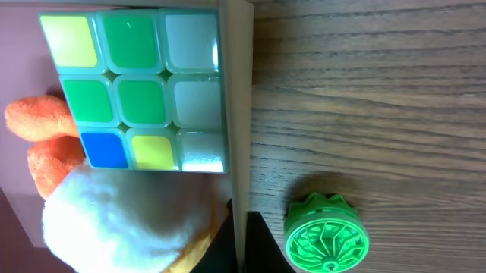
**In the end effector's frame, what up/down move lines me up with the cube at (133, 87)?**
up: 5.2 centimeters

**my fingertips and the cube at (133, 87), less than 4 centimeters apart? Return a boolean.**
false

